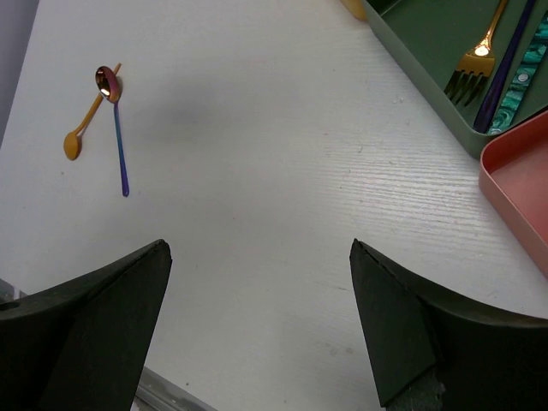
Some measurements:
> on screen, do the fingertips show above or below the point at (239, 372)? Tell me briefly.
In the image, the fingertips are above the point at (239, 372).
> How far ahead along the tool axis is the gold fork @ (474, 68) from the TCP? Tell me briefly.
Around 182 millimeters forward.
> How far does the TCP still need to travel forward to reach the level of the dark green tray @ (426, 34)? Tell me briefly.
233 millimeters or so.
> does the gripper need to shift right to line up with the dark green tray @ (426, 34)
yes
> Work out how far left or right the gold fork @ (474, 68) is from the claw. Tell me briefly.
Roughly 170 millimeters to the right for the gold fork @ (474, 68).
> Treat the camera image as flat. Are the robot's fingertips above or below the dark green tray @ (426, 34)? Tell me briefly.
The robot's fingertips appear below the dark green tray @ (426, 34) in the camera image.
